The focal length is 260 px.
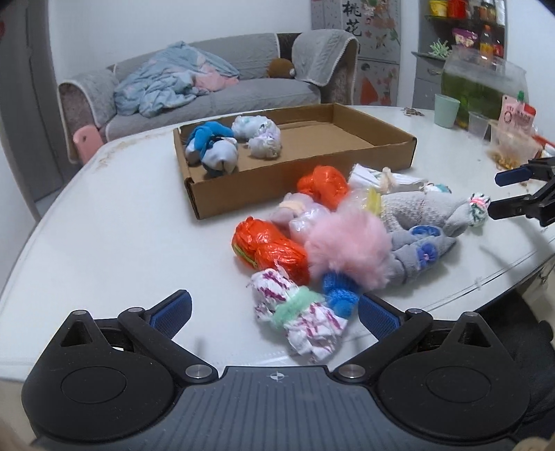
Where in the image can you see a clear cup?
[478,125]

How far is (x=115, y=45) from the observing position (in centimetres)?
121.5

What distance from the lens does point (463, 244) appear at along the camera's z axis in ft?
0.76

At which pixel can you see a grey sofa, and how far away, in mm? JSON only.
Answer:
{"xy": [214, 96], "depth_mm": 1231}

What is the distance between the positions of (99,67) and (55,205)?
1.75 meters

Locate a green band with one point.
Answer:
[297,306]

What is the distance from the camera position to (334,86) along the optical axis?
4.148 feet

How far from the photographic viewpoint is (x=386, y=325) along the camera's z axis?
0.10 metres

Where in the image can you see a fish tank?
(483, 90)

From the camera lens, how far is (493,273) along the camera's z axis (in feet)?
0.65

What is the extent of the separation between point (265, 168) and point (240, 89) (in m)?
1.30

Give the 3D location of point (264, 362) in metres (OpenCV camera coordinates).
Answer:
(-0.008, 0.084, 0.159)

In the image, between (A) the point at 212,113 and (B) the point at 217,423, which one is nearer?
(B) the point at 217,423

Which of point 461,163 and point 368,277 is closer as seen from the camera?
point 368,277

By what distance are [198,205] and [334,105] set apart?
380mm

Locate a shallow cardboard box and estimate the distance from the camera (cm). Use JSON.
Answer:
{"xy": [377, 154], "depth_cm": 31.5}

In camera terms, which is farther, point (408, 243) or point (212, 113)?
point (212, 113)

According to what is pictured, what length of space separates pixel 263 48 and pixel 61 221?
5.784 feet

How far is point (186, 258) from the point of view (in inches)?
9.33

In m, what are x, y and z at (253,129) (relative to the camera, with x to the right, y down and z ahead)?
(-0.038, -0.169, 0.392)

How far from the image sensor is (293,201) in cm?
23.5

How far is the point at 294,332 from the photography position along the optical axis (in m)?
0.14

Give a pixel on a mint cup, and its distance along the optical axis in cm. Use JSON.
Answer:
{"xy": [447, 111], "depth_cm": 53.0}
